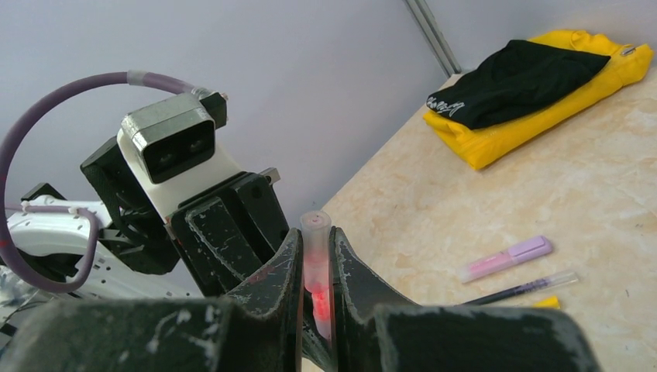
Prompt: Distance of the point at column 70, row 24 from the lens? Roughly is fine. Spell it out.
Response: sixty centimetres

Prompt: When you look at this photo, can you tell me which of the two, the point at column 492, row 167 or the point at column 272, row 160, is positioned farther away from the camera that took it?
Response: the point at column 272, row 160

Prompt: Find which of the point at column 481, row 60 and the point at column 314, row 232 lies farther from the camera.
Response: the point at column 481, row 60

